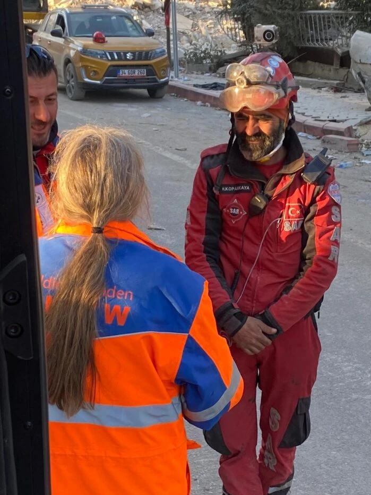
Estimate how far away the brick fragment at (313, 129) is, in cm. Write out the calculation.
Edges: (305, 122), (326, 122)
Actual size: about 33.3 cm
Size in pixels = 326 - 305 = 21 px
Focal length: about 760 px
Depth = focal length * actual size / size in pixels = 760 * 33.3 / 21 = 1205.1 cm
